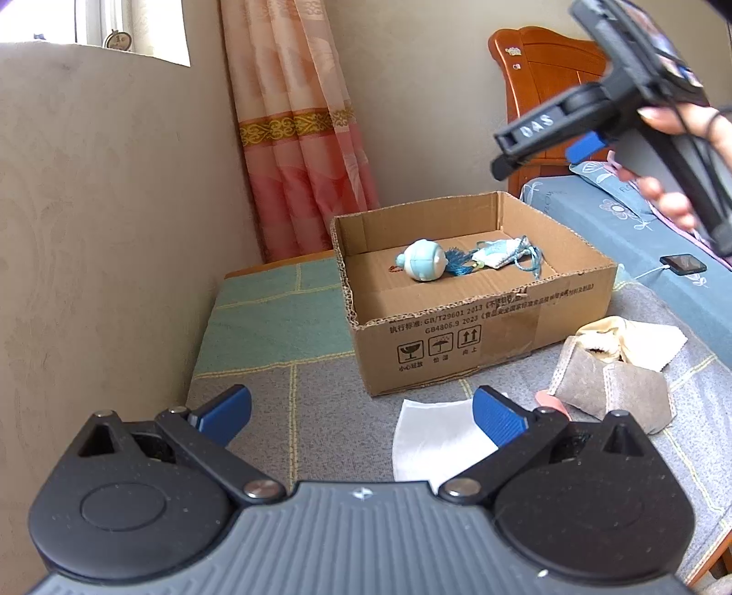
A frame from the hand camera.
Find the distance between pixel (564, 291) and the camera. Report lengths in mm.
~252 mm
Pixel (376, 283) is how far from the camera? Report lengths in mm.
~400 mm
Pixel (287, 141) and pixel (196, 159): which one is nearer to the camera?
Pixel (196, 159)
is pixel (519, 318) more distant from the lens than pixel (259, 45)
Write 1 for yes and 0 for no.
0
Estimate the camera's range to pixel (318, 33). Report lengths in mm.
~656 mm
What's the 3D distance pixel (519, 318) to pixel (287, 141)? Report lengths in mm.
~720 mm
